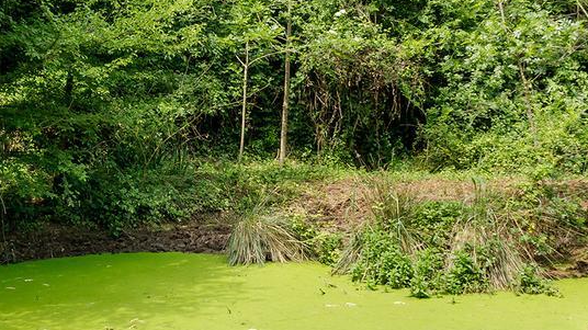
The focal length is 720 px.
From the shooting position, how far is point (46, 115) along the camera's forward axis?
688 cm

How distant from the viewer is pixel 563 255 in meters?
6.41

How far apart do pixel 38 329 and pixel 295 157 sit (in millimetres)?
6084

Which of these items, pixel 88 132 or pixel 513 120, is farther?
pixel 513 120

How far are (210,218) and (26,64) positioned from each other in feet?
8.36

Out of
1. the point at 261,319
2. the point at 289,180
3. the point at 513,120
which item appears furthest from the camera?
the point at 513,120

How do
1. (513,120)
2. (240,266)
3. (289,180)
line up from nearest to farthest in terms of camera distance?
1. (240,266)
2. (289,180)
3. (513,120)

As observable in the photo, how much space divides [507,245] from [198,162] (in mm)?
4362

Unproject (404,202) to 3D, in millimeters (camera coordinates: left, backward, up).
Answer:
(-988, -6580, -333)

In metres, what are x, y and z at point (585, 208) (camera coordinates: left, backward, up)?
(-2.64, -6.68, -0.39)

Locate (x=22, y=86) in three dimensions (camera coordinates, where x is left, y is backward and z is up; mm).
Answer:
(2591, -6801, 754)

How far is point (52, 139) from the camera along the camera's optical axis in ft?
25.3

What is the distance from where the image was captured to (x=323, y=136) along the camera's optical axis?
10.3 metres

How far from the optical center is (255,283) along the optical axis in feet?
20.0

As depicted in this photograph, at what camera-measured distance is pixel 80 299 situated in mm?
5426

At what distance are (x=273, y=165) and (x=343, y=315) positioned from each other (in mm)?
4372

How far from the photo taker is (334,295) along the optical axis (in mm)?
5702

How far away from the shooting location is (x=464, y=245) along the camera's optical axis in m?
6.02

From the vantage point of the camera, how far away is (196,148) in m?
10.1

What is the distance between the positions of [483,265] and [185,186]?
374 cm

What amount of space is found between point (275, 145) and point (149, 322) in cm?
617

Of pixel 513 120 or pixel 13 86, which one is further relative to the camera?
pixel 513 120

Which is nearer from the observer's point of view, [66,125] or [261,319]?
[261,319]
